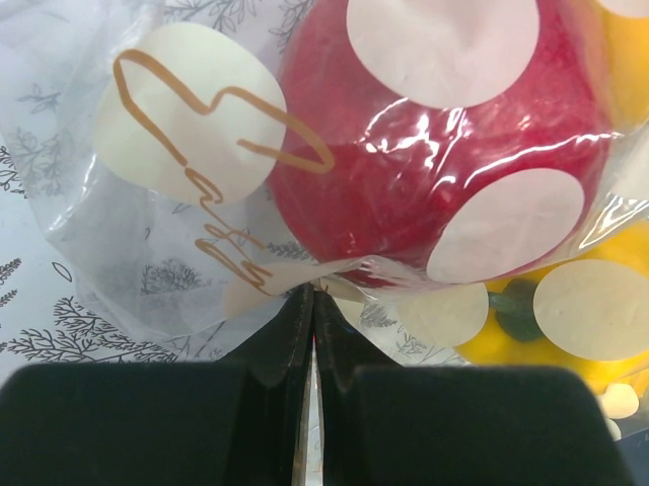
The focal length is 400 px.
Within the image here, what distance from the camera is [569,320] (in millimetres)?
112

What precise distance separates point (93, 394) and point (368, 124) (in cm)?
6.0

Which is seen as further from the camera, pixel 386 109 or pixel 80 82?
pixel 80 82

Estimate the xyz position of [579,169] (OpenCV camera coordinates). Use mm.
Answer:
(50, -15, 74)

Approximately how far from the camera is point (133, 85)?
0.087 metres

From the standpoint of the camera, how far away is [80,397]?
0.104ft

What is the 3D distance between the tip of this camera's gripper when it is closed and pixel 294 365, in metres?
0.073

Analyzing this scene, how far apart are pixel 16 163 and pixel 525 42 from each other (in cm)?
11.9

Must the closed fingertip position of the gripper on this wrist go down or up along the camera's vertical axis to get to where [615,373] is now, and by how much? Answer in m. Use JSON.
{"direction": "down", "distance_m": 0.021}

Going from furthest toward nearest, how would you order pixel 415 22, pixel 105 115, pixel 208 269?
pixel 208 269 → pixel 105 115 → pixel 415 22

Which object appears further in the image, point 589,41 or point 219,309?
point 219,309

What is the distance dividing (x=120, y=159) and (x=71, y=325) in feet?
0.202

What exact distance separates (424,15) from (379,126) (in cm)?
2.0

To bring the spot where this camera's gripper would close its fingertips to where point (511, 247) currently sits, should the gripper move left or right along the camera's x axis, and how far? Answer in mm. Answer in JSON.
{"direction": "right", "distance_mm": 42}

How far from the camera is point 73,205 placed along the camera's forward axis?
0.109m

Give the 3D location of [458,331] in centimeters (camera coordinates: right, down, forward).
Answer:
(4.6, 2.7, 12.7)

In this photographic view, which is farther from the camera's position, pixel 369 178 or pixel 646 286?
pixel 646 286

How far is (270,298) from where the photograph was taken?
0.452ft

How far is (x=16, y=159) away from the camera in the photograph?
0.100 meters

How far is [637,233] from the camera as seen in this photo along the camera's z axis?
104 millimetres

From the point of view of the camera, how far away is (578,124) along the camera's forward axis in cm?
7.3

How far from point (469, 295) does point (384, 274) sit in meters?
0.043

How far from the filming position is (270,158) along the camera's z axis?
0.083 m

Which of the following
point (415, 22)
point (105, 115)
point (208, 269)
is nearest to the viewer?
point (415, 22)

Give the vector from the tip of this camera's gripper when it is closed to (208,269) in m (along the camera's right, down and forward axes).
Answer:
(-0.034, -0.011, -0.020)

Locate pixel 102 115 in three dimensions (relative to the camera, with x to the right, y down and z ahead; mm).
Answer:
(-51, -31, 94)

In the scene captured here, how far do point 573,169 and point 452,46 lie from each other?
0.032 meters
